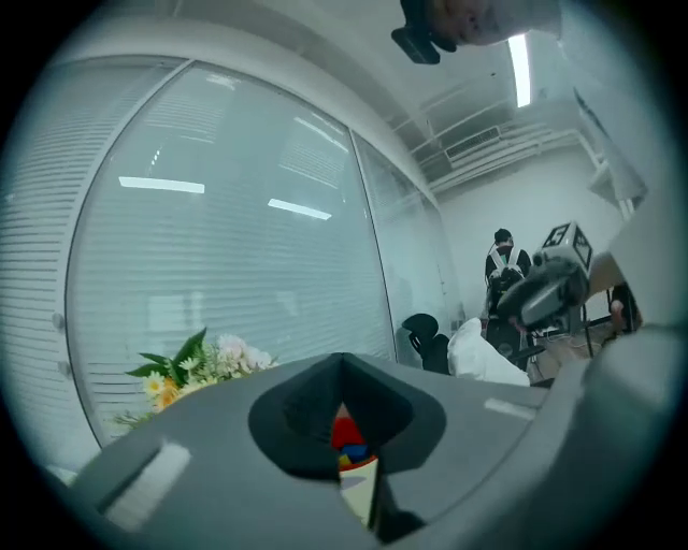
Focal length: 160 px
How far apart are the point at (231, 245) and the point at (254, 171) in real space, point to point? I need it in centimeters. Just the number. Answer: 28.1
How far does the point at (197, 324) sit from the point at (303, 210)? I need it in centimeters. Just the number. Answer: 48.9
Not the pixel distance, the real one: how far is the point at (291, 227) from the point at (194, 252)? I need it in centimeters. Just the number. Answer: 30.2
